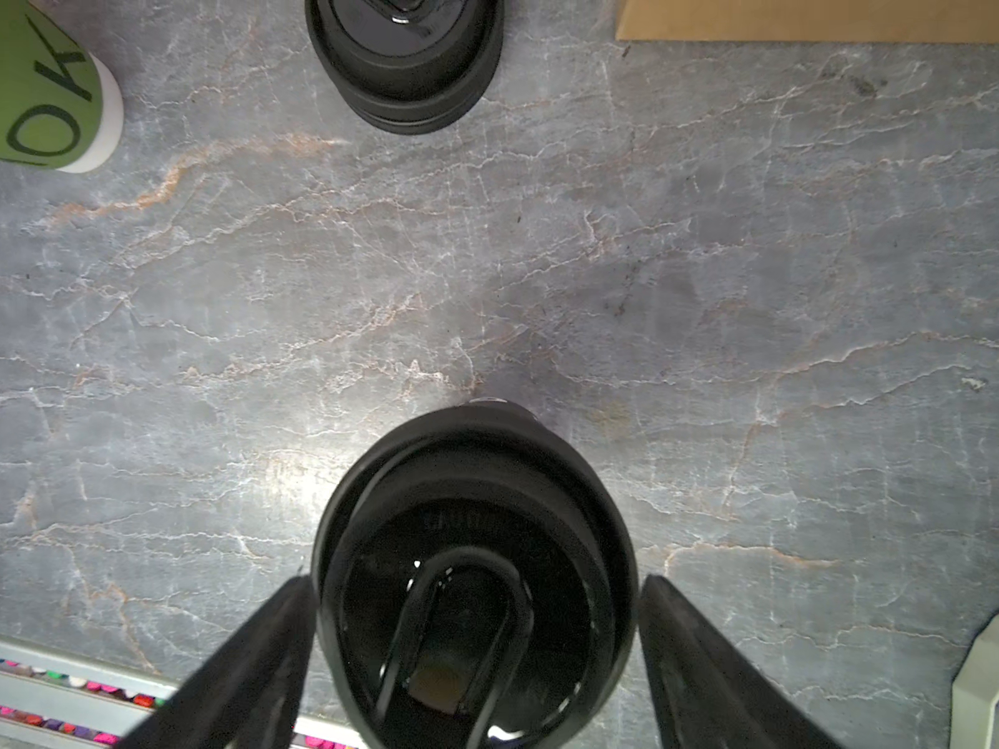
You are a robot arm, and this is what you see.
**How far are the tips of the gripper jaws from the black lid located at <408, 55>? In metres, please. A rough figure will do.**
About 0.19 m from the black lid located at <408, 55>.

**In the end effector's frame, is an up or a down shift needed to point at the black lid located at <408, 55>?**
In the tool frame, pointing straight at the black lid located at <408, 55> requires the gripper to move up.

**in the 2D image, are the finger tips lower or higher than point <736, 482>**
In the 2D image, the finger tips appear lower than point <736, 482>.

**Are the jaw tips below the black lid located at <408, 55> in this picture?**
Yes.

